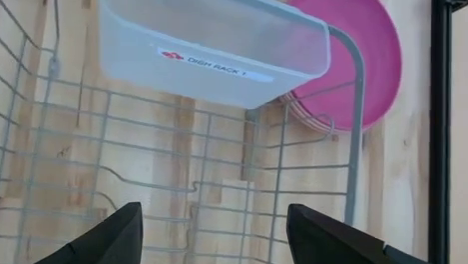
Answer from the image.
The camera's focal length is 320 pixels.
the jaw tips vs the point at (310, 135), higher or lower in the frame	lower
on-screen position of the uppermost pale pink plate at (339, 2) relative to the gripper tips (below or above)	above
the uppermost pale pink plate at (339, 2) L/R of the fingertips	right
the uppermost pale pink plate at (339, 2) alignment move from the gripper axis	187 millimeters to the right, 107 millimeters up
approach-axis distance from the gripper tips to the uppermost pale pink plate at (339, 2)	373 millimeters
